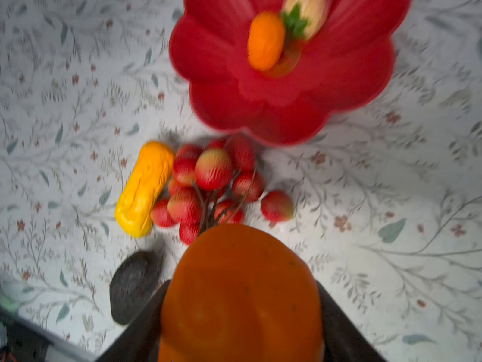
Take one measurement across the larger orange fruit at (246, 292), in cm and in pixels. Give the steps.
Physical size ≈ 5.6 cm
Endpoints: (167, 292), (318, 292)
Apparent size = 318 − 167 = 151 px
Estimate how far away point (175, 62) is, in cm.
24.3
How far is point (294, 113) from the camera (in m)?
0.24
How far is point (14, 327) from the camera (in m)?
0.32
